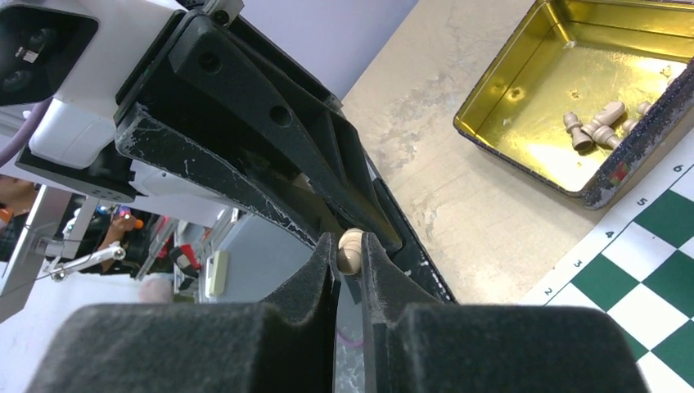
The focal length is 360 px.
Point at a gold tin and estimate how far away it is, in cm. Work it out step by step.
Position in the image: (593, 52)
Opposite edges: (517, 28), (667, 133)
Size in pixels = √((667 - 517)² + (133 - 28)²) = 183 px
Real size ≈ 18.3 cm
Distance = focal length · real size / size in pixels = 360 · 18.3 / 183 = 36.0 cm
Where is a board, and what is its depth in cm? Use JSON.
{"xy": [623, 274], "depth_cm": 29.7}
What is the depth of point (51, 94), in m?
0.133
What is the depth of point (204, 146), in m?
0.151
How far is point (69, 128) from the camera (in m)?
0.319
